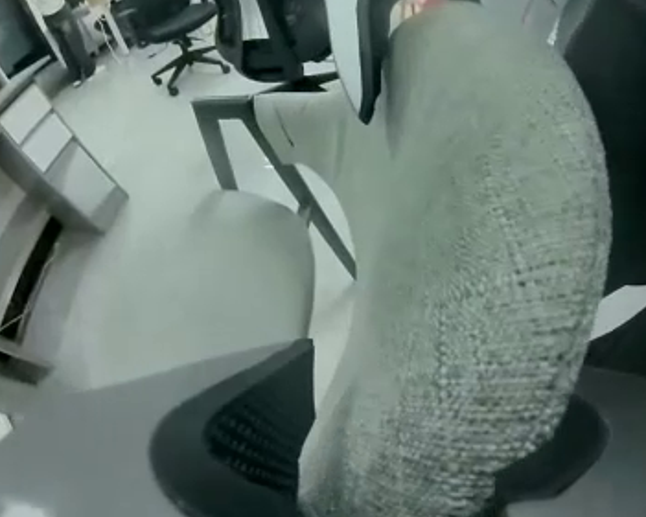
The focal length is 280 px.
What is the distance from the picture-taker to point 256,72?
0.939 meters

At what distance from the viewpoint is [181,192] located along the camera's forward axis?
124.4 centimetres

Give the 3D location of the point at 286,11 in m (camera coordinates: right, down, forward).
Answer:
(-0.161, -0.807, 0.718)

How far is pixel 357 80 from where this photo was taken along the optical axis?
14.1 cm

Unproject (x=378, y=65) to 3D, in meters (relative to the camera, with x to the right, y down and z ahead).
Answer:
(0.029, -0.113, 0.136)

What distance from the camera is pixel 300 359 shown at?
97mm

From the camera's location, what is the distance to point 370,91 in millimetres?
143

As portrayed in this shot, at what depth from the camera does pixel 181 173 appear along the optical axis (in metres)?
1.304

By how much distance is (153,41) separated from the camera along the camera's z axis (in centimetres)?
135.7

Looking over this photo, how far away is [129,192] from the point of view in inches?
52.10

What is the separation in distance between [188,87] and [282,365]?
2298 mm

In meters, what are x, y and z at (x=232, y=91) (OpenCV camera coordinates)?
(-0.624, -1.053, 1.596)

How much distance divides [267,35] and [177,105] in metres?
1.178

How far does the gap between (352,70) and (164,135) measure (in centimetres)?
178.5

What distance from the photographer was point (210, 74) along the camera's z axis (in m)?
1.781
